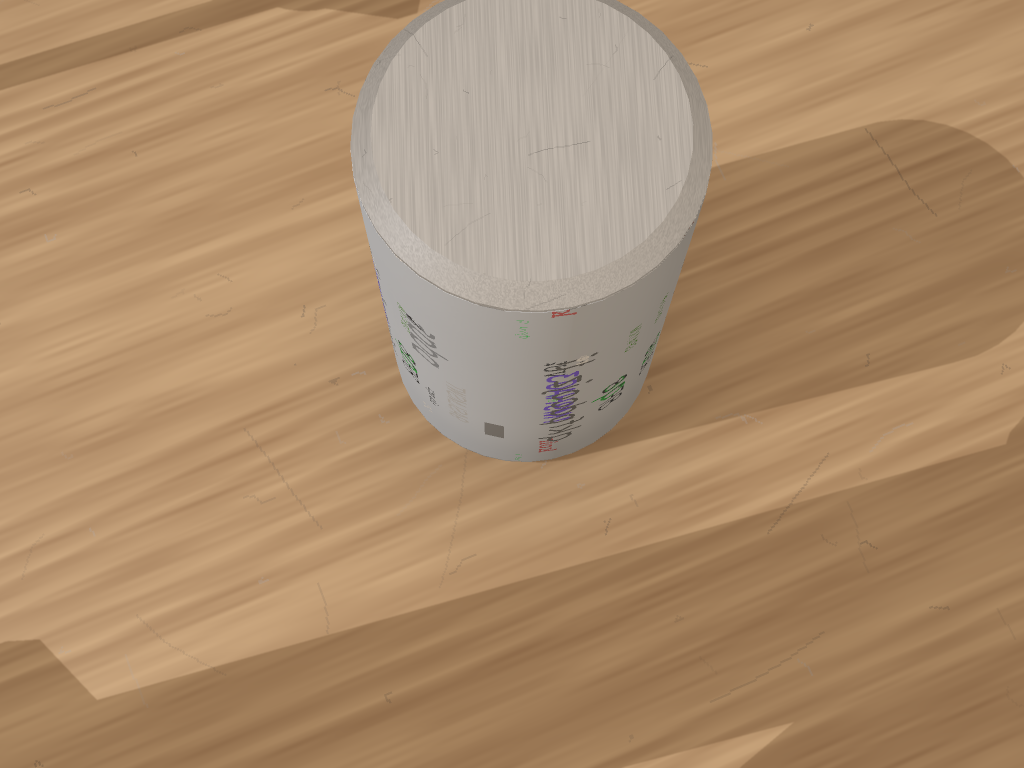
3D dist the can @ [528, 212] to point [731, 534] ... 13.7 cm
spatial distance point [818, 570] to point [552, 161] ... 15.0 cm
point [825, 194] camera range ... 39.1 cm
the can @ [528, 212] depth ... 25.7 cm
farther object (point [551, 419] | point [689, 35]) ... point [689, 35]
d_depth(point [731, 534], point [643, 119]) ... 10.2 cm
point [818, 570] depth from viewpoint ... 36.2 cm
